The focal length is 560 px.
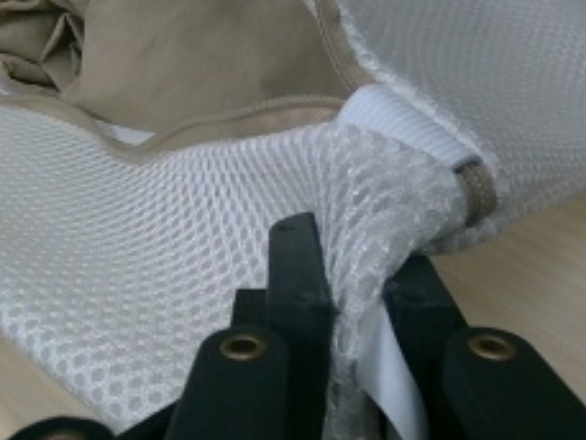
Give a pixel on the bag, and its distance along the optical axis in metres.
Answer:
[80,236], 0.168 metres

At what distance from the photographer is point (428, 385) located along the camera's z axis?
75 millimetres

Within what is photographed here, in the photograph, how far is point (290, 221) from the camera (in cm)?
11.4

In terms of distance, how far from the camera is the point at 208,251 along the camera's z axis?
0.519 ft

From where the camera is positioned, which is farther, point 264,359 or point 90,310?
point 90,310

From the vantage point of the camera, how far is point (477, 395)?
0.062m

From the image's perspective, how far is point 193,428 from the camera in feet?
0.192

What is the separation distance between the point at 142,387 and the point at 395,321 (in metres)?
0.062

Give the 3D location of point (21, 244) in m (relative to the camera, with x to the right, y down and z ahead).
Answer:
(-0.080, 0.007, 0.163)

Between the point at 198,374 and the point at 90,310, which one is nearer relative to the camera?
the point at 198,374

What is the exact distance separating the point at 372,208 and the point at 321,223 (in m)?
0.014

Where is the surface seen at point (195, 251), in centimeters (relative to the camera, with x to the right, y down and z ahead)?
(-2.8, 0.9, 16.0)

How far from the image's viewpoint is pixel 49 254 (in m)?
0.162

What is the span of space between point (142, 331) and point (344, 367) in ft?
0.218

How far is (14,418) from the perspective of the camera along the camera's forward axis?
289 millimetres

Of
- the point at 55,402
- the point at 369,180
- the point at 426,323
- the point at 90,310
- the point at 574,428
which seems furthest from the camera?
the point at 55,402

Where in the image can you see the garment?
(157, 21)

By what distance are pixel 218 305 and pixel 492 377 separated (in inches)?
3.38

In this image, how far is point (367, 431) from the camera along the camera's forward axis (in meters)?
0.087
